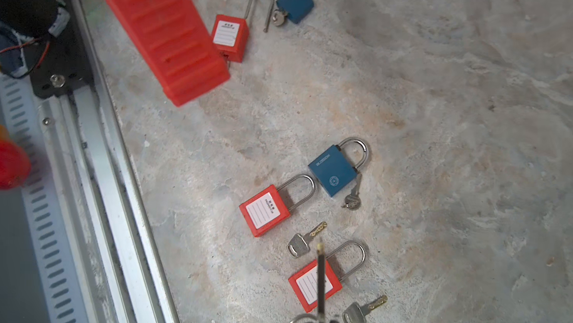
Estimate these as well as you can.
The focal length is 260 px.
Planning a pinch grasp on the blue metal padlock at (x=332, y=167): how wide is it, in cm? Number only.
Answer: 4.4
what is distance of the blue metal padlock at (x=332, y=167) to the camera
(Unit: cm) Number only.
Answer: 29.7
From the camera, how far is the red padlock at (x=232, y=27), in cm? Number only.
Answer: 32.5
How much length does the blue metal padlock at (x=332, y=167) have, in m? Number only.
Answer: 0.070
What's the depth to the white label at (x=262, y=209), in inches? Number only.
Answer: 11.3
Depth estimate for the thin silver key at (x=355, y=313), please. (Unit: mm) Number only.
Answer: 285
